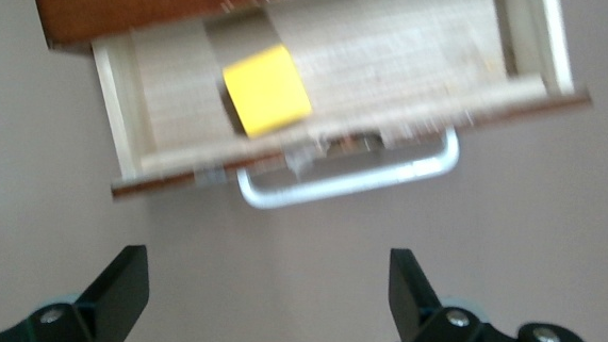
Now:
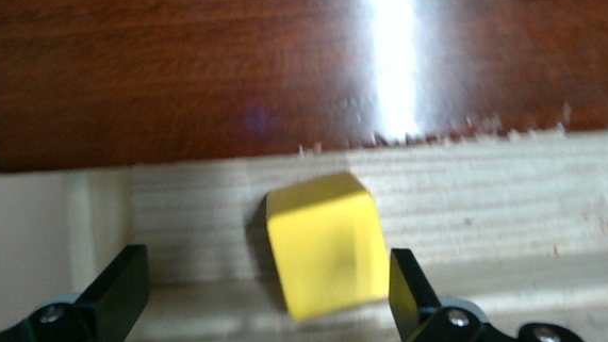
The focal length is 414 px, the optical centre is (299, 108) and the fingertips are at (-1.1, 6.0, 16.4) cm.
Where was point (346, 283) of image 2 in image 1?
[280, 105]
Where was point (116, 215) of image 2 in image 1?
[134, 100]
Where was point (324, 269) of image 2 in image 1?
[263, 97]
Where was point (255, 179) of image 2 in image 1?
[221, 62]
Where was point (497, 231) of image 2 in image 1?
[401, 83]
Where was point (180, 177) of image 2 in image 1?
[172, 70]
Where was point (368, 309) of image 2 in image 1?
[300, 126]
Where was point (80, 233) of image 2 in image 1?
[111, 99]
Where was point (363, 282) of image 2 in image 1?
[291, 103]
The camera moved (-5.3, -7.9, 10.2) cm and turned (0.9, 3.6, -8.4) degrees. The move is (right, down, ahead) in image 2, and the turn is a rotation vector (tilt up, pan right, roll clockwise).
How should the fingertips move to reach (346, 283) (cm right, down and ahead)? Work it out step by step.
Same point in image 1: (280, 105)
Lens distortion: small
With the camera's turn undone = (280, 105) rotated by (-0.9, -3.6, 8.4) degrees = (254, 107)
Shift in y = 107 - 283 = -176 px
Pixels from centre = 107 - 108 = -1 px
Depth = (focal length * move down - pixels from centre * move ahead) / shift = (414 * (-7.9) - (-1) * 10.2) / (-176) = (-3270.6 - (-10.2)) / (-176) = -3260.4 / (-176) = 18.5 cm
Right of the camera = (x - centre x) * depth / focal length = (346 - 299) * 18.5 / 414 = 2.1 cm
Down from the camera = (y - centre y) * depth / focal length = (283 - 108) * 18.5 / 414 = 7.8 cm
From the fingertips = (right, down, depth) - fingertips = (2.1, 7.8, 18.5) - (-1.1, 6.0, 16.4) = (3.2, 1.8, 2.1) cm
If I closed now, would that point be between the fingertips? no
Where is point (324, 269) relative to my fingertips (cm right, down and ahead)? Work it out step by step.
Same point in image 1: (263, 97)
Lens distortion: small
With the camera's turn undone = (263, 97) rotated by (-0.9, -3.6, 8.4) degrees = (238, 96)
Shift in y = 96 - 269 = -173 px
Pixels from centre = 96 - 108 = -12 px
Depth = (focal length * move down - pixels from centre * move ahead) / shift = (414 * (-7.9) - (-12) * 10.2) / (-173) = (-3270.6 - (-122.4)) / (-173) = -3148.2 / (-173) = 18.2 cm
Right of the camera = (x - centre x) * depth / focal length = (324 - 299) * 18.2 / 414 = 1.1 cm
Down from the camera = (y - centre y) * depth / focal length = (269 - 108) * 18.2 / 414 = 7.1 cm
From the fingertips = (right, down, depth) - fingertips = (1.1, 7.1, 18.2) - (-1.1, 6.0, 16.4) = (2.2, 1.1, 1.8) cm
If I closed now, would that point be between the fingertips? no
